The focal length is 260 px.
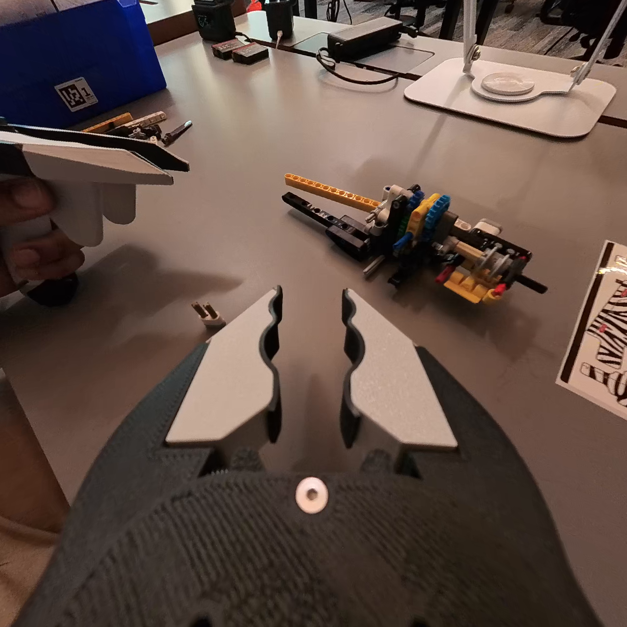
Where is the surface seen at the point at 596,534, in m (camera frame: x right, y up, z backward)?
(0.134, -0.104, -0.124)

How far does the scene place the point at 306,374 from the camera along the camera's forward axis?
17.5cm

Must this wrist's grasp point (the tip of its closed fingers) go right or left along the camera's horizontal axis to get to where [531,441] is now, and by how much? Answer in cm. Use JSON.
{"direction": "right", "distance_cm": 12.1}

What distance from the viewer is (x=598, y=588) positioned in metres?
0.115

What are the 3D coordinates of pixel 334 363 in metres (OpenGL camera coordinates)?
(0.014, -0.034, -0.178)

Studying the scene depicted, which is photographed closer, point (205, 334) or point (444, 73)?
point (205, 334)

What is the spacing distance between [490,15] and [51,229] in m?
2.174

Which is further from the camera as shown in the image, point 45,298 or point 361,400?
point 45,298

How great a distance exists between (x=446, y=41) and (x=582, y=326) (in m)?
0.570

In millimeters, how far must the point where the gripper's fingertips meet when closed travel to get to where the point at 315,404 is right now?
72

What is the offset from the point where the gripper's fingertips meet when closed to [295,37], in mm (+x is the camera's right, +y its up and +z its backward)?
(-37, 547, -383)

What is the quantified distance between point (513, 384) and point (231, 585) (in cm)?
18.3

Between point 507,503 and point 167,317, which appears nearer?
point 507,503

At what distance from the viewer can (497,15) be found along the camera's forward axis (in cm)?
259.7

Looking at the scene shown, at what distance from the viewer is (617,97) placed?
1.078ft

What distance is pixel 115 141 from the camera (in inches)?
6.91

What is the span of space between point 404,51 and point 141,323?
24.01 inches

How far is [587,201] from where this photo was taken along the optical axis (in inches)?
9.42

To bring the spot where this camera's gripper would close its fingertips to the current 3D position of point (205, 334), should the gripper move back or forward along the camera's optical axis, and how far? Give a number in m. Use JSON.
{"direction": "forward", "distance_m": 0.043}

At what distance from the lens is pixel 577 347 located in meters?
0.171

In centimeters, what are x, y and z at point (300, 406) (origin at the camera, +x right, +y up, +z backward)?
(-0.8, -5.8, -16.4)

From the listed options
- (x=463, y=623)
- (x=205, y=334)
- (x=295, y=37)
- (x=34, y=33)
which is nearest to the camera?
(x=463, y=623)

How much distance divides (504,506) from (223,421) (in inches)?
2.50

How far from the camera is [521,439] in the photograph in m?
0.147

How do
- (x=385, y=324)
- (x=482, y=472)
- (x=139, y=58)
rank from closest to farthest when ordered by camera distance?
(x=482, y=472) → (x=385, y=324) → (x=139, y=58)

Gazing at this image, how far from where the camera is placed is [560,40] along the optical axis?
219.2cm

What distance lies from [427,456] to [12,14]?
1.916 ft
